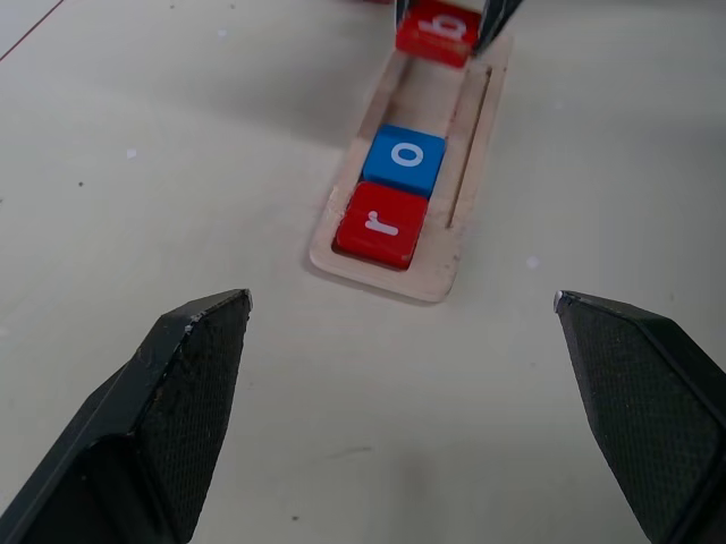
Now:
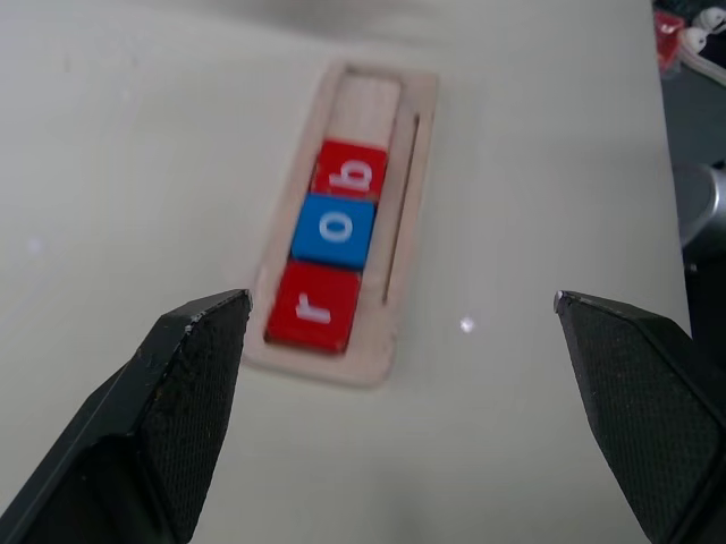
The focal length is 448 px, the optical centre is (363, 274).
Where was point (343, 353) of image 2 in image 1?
[406, 268]
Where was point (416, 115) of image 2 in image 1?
[489, 67]
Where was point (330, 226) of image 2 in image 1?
[402, 154]
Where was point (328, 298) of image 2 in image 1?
[395, 217]
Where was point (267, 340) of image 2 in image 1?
[335, 250]
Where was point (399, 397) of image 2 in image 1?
[458, 314]
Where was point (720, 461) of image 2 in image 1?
on the gripper
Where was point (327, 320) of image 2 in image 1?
[394, 235]
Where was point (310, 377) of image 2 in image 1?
[373, 288]
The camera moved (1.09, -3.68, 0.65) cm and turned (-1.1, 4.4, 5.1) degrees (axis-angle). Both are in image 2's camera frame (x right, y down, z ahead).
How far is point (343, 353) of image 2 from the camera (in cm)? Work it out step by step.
In image 1: (406, 268)
Lens distortion: small
Corrected for the turn = (406, 268) rotated by (1.1, -4.4, -5.1) degrees = (370, 257)
Disparity in y = 257 - 353 = -96 px
Pixels from centre = 257 - 274 = -17 px
Depth = (focal length × move down - pixels from centre × move ahead) / disparity = (448 × (-3.68) - (-17) × 0.65) / (-96) = (-1648.64 - (-11.05)) / (-96) = -1637.59 / (-96) = 17.1 cm
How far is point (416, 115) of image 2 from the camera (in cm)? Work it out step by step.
In image 1: (489, 67)
Lens distortion: small
Corrected for the turn = (489, 67) rotated by (1.1, -4.4, -5.1) degrees = (435, 51)
Disparity in y = 51 - 115 = -64 px
Pixels from centre = 51 - 274 = -223 px
Depth = (focal length × move down - pixels from centre × move ahead) / disparity = (448 × (-3.68) - (-223) × 0.65) / (-64) = (-1648.64 - (-144.95)) / (-64) = -1503.69 / (-64) = 23.5 cm
